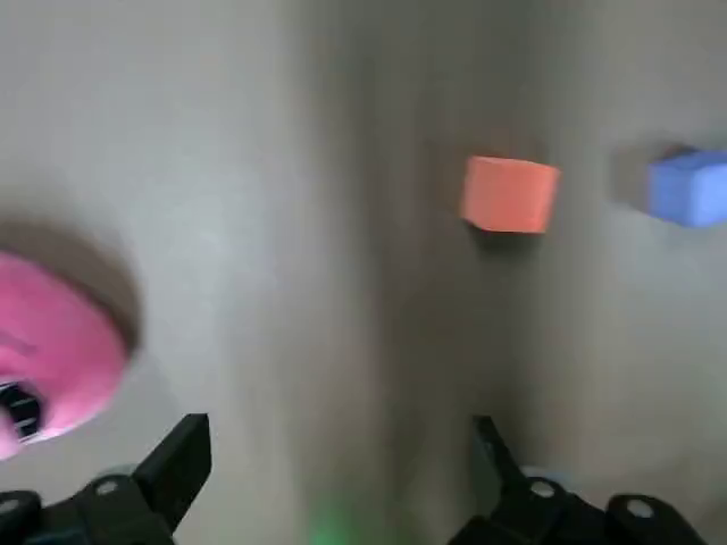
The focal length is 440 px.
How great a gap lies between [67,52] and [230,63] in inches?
5.41

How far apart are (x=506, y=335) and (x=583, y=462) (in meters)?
0.253

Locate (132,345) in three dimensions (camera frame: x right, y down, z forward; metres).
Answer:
(-0.257, 0.074, 0.483)

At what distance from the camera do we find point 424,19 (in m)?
0.398

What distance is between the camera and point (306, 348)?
1.667ft

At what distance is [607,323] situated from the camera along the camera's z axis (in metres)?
0.537

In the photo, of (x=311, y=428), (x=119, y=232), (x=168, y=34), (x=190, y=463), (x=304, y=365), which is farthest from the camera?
(x=311, y=428)

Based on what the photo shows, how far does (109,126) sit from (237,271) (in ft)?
0.587

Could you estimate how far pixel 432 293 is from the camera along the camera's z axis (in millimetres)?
499

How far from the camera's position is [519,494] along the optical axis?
0.096 metres

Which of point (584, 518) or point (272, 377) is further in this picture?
point (272, 377)

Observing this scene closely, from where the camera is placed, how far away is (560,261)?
1.642ft

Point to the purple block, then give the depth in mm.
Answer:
(690, 190), 454 mm

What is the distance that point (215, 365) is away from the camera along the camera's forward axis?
0.504m

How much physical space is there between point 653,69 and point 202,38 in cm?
43.1

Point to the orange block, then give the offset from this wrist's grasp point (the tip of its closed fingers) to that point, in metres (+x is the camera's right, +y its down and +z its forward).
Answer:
(510,194), offset (0.143, -0.129, 0.253)

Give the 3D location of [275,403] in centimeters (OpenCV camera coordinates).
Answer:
(-10.9, 15.1, 53.3)

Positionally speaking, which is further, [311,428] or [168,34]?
[311,428]

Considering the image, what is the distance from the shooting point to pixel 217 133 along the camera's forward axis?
414mm
